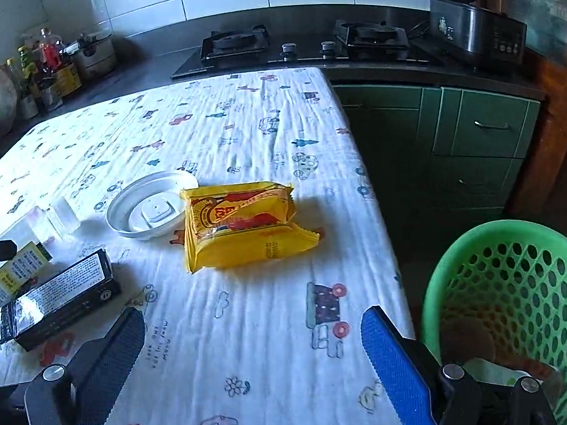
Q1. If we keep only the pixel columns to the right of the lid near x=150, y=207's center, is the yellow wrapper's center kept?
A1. Yes

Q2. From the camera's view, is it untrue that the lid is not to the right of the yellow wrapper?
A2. No

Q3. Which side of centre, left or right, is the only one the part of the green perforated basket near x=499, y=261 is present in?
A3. Right

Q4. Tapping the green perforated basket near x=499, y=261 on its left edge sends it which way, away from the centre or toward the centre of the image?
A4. Away from the centre

